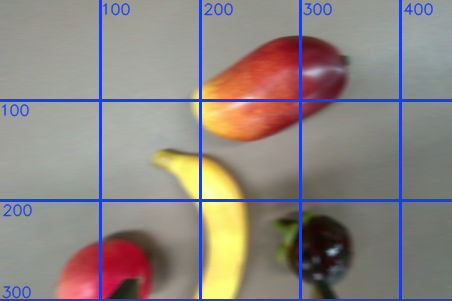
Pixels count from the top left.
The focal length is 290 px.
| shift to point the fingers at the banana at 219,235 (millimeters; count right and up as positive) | -11, 10 |
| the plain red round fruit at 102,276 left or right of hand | left |
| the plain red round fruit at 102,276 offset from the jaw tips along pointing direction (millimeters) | 77 |
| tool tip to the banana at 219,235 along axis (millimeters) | 93 |
